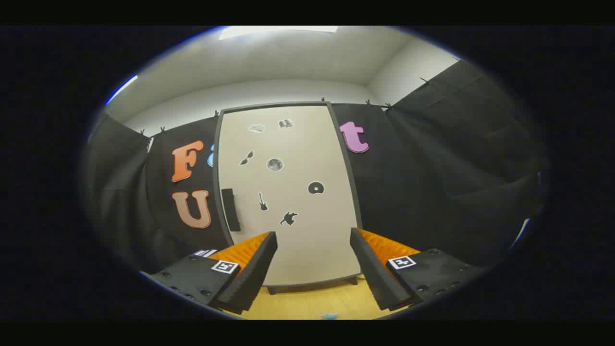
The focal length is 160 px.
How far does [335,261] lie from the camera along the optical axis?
0.393 meters

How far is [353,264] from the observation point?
39.6cm

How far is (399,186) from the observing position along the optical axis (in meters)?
0.958

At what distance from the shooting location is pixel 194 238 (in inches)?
28.46

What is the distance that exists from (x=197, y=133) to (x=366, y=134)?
1.194 m

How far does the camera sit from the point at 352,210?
426 mm

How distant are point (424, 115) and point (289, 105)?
957 mm

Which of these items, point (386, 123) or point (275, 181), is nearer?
point (275, 181)

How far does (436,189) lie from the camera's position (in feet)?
2.605

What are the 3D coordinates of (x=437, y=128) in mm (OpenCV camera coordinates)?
(834, -386, 727)

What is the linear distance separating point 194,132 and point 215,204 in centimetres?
63.2

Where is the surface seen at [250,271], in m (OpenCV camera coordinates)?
(-0.038, 0.067, 0.077)

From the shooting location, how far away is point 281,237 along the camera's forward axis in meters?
0.389

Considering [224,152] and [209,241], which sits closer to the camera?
[224,152]

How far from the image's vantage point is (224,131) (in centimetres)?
42.6

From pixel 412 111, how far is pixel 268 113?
3.470 feet

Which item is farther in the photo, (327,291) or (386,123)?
(386,123)
